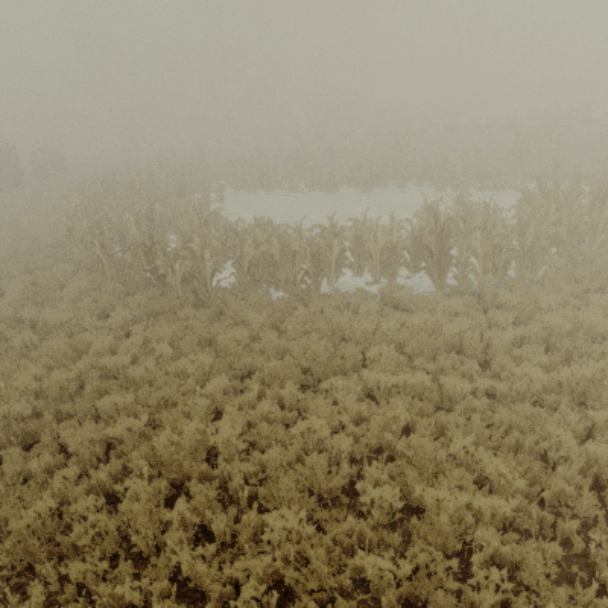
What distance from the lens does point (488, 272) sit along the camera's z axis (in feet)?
40.8

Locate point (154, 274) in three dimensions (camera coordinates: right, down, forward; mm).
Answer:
(-3991, -702, 13183)

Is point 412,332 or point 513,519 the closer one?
point 513,519

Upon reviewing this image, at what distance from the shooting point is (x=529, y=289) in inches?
435

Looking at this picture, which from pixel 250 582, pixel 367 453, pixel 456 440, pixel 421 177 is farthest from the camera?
pixel 421 177

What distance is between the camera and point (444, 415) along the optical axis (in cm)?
765

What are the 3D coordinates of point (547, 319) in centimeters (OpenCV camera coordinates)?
(464, 36, 935)

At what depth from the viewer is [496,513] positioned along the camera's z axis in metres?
5.50

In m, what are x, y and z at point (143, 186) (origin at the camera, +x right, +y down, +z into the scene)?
(-7.93, -5.61, 25.09)

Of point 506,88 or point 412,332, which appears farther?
point 506,88

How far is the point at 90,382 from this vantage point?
9.04 metres

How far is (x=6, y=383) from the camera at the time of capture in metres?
9.67

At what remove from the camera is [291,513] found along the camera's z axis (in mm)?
5378

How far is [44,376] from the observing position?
9442mm

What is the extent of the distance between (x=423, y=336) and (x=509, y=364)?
1579mm

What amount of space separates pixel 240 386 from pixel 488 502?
192 inches

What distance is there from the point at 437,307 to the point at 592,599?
6.71m

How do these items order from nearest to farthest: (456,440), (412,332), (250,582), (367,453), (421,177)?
1. (250,582)
2. (456,440)
3. (367,453)
4. (412,332)
5. (421,177)

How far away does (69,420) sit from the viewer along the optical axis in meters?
8.69

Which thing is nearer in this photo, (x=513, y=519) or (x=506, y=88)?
(x=513, y=519)
